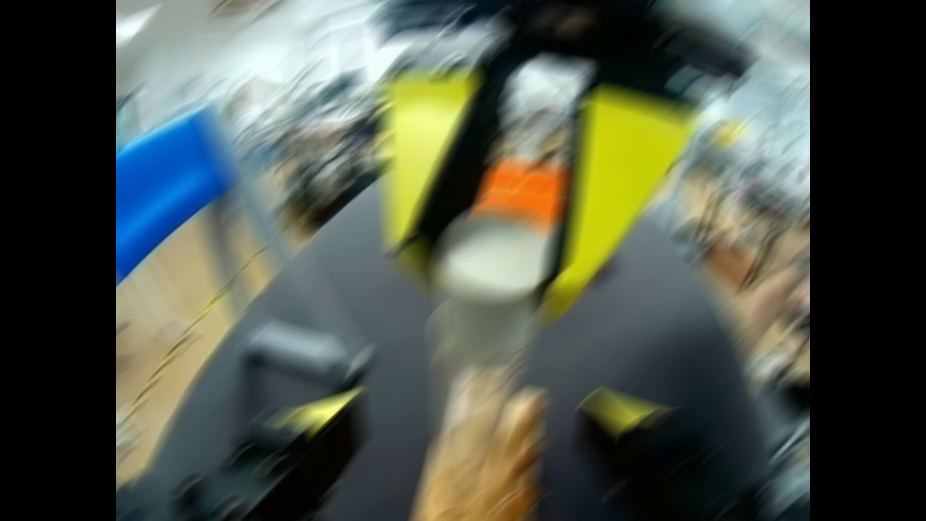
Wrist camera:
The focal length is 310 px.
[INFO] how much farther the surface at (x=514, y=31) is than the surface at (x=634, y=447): 3.7 centimetres
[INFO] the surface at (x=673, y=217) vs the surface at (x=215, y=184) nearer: The surface at (x=215, y=184)
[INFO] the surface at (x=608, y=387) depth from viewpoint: 26.0 centimetres
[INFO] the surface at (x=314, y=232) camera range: 208.1 centimetres
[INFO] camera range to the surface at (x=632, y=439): 5.8 centimetres
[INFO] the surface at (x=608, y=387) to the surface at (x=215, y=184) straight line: 37.3 centimetres
